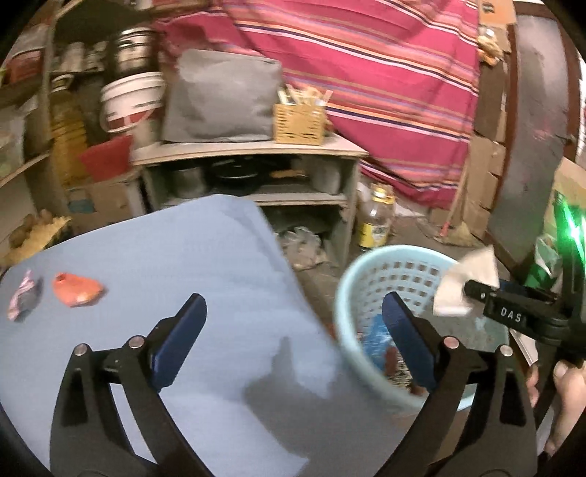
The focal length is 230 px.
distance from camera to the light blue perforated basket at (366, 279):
12.1 in
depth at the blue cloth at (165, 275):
11.0 in
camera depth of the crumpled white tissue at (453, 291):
7.9 in
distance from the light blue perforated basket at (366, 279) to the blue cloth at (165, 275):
11.3 in
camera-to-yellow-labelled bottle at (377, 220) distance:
40.7 in
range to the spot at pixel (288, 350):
7.9 in
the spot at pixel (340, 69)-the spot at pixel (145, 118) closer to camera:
the spot at pixel (145, 118)
